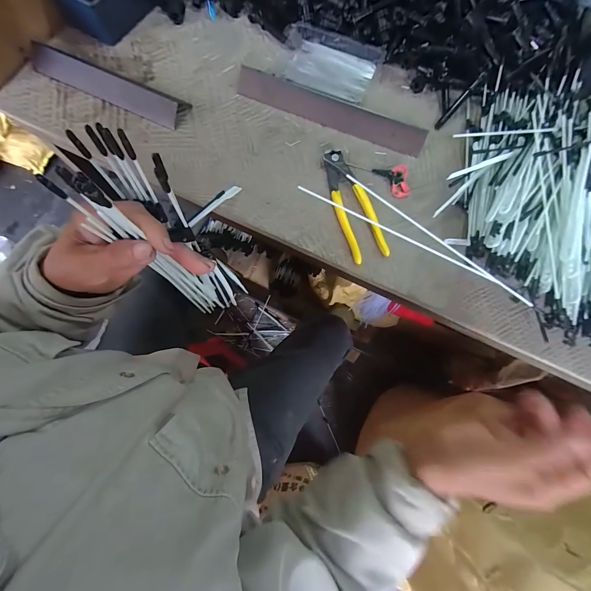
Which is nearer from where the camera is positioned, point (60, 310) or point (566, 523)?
point (60, 310)

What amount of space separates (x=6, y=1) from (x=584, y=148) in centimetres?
78.3

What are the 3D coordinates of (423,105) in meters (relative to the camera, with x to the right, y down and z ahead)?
(0.201, -0.298, 0.458)

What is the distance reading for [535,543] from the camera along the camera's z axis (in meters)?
0.422

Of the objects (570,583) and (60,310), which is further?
(570,583)

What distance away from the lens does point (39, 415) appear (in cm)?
17.2

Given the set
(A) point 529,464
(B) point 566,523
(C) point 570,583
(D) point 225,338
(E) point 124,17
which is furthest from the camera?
(D) point 225,338

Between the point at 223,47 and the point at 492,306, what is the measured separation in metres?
0.572

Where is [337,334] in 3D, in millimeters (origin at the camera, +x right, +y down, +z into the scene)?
(85, 78, 590)

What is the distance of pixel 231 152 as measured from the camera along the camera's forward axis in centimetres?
42.0

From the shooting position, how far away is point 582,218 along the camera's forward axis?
31.0 cm

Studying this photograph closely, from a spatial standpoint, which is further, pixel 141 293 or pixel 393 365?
pixel 393 365

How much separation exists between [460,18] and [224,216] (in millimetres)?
466

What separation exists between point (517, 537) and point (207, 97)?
0.810 m

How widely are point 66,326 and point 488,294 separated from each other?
47.5 cm

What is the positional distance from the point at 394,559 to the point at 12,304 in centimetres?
39.0

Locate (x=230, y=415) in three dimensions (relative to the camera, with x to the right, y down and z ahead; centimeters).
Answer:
(-9.3, 17.1, 41.6)

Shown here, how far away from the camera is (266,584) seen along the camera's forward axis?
0.195 m

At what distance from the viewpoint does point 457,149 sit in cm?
43.2

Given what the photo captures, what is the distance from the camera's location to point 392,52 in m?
0.446

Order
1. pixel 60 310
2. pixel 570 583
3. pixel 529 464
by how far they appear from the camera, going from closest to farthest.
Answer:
pixel 529 464 < pixel 60 310 < pixel 570 583

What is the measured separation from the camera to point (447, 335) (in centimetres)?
105.1

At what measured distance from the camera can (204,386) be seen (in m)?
0.430
